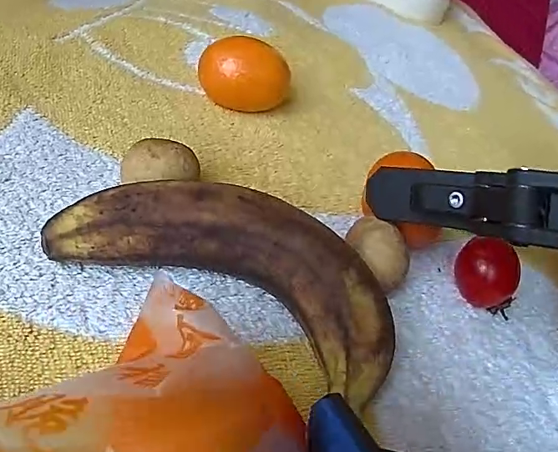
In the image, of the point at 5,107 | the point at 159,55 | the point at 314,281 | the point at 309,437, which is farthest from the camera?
the point at 159,55

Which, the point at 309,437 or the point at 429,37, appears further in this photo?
the point at 429,37

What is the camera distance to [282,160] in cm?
23.4

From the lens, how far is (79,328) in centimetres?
14.3

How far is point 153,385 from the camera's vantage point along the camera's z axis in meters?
0.088

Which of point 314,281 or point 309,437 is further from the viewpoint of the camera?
point 314,281

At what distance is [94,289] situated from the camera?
6.08 inches

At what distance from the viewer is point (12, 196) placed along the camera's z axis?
17.0 cm

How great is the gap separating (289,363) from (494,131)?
264 mm

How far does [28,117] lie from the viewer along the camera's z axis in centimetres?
20.2

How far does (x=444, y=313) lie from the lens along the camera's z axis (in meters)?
0.201

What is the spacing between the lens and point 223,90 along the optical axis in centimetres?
23.5

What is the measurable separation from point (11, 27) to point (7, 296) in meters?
0.181

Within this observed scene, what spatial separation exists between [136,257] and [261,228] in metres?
0.040

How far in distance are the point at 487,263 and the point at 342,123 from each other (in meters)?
0.114

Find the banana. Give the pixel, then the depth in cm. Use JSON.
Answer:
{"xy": [236, 263], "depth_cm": 16.3}

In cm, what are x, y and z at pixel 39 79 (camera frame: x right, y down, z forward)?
(-11.1, -7.3, 22.1)

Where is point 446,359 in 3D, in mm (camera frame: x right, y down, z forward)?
(66, 48, 184)
